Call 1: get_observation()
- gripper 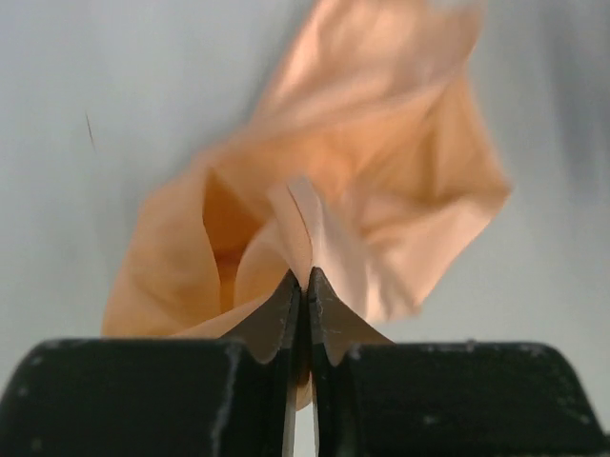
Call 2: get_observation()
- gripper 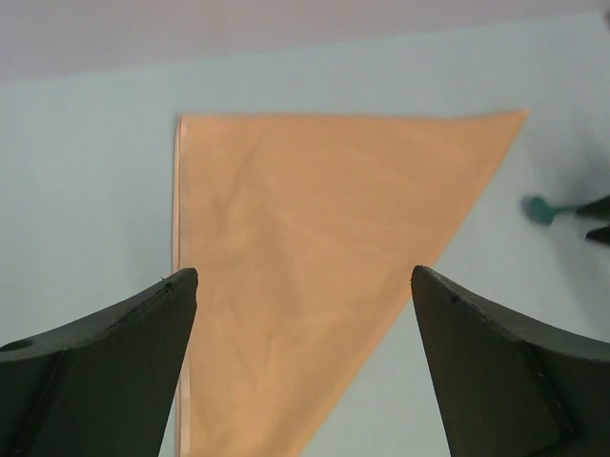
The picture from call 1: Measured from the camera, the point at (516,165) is 305 millimeters away.
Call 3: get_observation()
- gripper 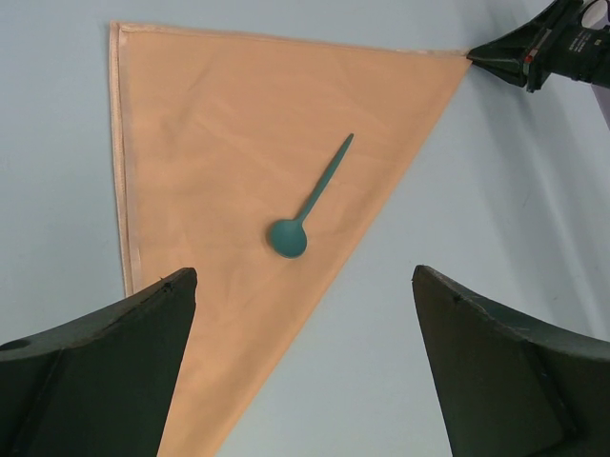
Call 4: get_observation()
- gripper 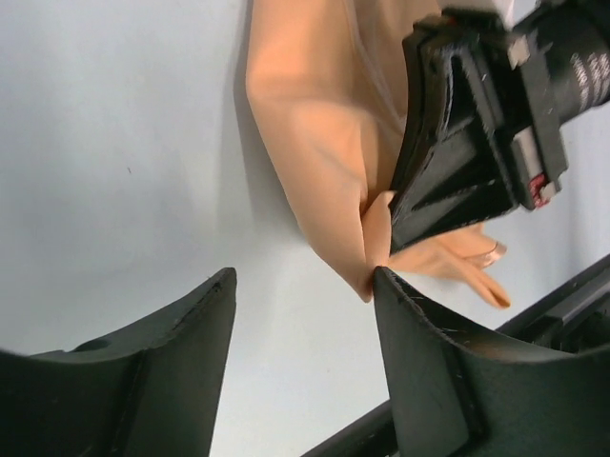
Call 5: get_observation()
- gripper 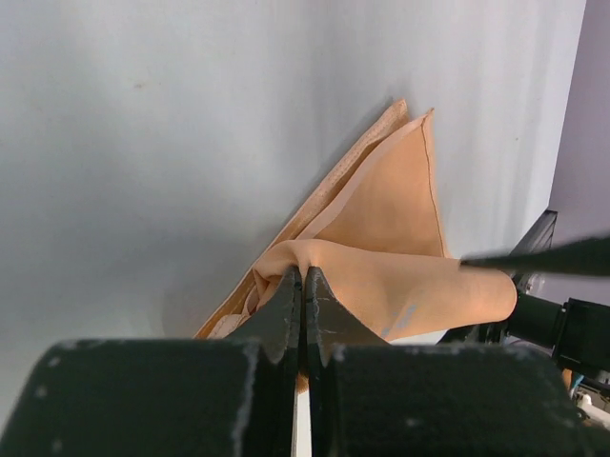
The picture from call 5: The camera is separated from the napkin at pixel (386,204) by 220 millimeters.
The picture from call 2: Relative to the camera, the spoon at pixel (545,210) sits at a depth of 479 millimeters.
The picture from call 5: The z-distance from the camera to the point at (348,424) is 31 millimeters.
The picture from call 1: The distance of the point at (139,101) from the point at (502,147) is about 292 millimeters.
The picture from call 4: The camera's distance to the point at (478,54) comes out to 158 millimeters.
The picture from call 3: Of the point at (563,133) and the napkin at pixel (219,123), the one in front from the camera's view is the napkin at pixel (219,123).
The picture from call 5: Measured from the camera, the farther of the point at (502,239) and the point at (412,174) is the point at (502,239).
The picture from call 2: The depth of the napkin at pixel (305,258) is 418 millimeters.
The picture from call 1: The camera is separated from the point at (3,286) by 280 millimeters.
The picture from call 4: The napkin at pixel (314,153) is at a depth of 161 millimeters.
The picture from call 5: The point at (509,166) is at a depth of 421 millimeters.
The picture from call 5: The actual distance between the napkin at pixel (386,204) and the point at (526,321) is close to 382 millimeters.
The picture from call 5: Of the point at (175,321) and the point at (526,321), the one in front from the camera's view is the point at (175,321).
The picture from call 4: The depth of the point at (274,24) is 179 millimeters.
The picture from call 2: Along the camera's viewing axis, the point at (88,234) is 387 millimeters out.
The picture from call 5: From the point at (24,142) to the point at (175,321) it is 73 millimeters.
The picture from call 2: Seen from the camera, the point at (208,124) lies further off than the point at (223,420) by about 85 millimeters.
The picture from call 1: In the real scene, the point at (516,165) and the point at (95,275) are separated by 348 millimeters, point to point.
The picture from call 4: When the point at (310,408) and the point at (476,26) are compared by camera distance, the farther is the point at (310,408).
